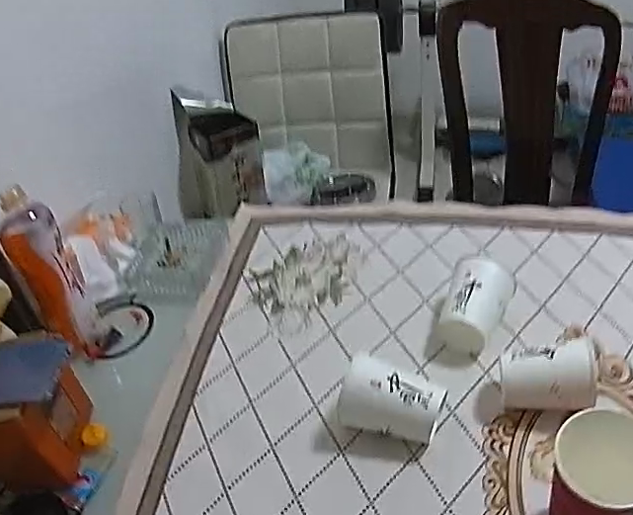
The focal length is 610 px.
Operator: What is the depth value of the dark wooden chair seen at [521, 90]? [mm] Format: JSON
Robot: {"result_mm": 1297}
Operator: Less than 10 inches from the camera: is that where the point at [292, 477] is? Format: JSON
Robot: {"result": false}
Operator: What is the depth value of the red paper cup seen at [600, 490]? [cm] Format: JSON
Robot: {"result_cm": 36.8}
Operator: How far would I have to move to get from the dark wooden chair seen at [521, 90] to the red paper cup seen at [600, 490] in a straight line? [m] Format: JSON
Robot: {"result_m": 1.111}
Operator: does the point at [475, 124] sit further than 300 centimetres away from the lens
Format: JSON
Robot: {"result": false}
